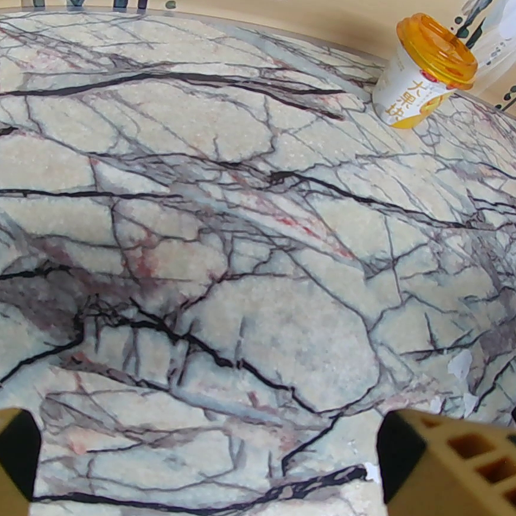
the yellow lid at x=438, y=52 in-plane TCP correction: right: 21.9 centimeters; up: 10.7 centimeters
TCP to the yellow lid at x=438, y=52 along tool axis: 25.0 centimeters
